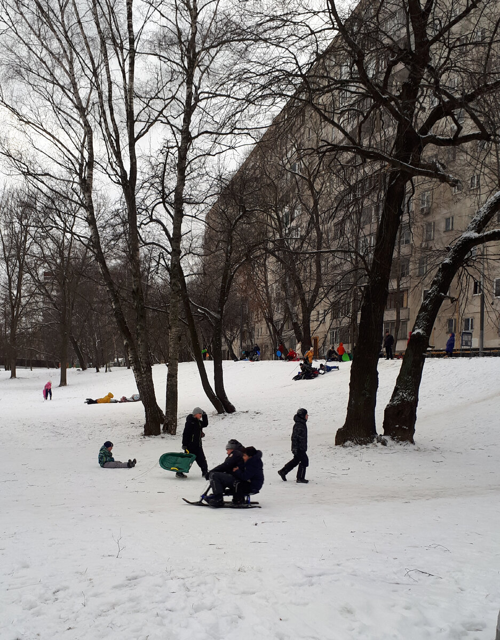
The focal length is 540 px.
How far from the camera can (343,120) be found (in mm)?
13805

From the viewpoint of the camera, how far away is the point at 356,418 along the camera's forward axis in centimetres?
1505

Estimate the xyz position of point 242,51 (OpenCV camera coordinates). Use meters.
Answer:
(-0.14, -5.01, 10.08)

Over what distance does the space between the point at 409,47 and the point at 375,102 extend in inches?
70.8

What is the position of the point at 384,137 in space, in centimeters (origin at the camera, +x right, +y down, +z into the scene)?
(305, -415, 1227)

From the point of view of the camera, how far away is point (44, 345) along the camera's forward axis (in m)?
75.1

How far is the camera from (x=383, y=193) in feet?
42.4

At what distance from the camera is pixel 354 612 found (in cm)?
443

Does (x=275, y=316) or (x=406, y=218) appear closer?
(x=406, y=218)

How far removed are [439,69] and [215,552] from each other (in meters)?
9.15

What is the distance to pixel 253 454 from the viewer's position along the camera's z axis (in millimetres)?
9062

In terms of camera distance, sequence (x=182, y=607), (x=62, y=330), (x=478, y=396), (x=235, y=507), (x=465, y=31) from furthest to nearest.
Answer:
(x=62, y=330) → (x=478, y=396) → (x=465, y=31) → (x=235, y=507) → (x=182, y=607)

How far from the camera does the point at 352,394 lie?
599 inches

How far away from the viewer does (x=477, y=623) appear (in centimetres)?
423

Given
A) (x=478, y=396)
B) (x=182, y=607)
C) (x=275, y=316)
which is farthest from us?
(x=275, y=316)

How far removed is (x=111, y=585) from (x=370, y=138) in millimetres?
10408

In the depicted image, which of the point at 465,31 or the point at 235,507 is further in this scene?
the point at 465,31

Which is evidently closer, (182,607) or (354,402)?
(182,607)

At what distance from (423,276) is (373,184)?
444 cm

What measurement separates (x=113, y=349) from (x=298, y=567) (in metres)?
63.7

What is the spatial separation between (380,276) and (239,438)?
7341 millimetres

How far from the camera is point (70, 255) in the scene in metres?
43.4

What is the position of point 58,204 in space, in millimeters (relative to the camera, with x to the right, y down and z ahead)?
(-7535, -4578, 21312)
